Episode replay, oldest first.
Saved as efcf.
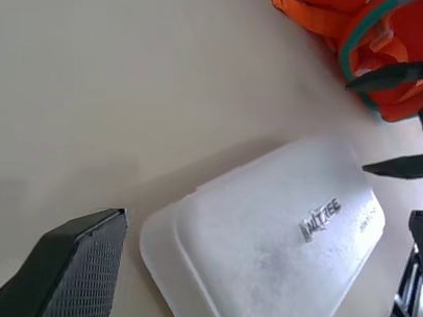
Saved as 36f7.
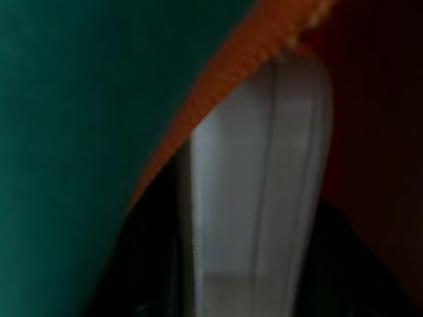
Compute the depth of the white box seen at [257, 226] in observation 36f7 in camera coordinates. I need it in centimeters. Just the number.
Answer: 6.0
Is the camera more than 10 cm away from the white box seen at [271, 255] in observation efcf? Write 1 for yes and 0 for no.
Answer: 1
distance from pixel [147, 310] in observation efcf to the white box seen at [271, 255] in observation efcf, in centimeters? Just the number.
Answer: 5.9
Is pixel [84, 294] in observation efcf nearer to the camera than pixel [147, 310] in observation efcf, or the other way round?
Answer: pixel [84, 294] in observation efcf
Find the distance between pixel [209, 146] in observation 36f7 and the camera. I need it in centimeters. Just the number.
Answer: 5.6
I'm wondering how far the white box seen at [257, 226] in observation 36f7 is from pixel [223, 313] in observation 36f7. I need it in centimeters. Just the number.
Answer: 2.0
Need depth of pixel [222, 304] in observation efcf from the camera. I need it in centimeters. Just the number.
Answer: 15.1
